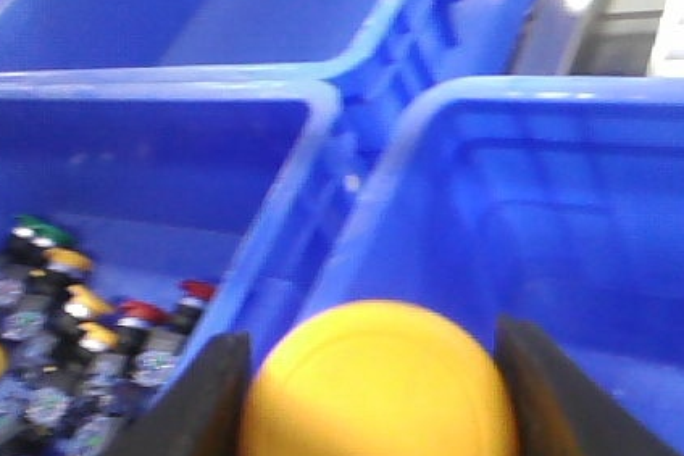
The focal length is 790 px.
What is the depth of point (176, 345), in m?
0.54
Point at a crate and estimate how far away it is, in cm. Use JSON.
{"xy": [608, 211], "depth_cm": 40.3}
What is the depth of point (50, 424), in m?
0.55
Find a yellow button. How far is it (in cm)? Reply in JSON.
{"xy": [379, 445], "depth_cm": 9.8}
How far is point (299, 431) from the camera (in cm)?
9.9
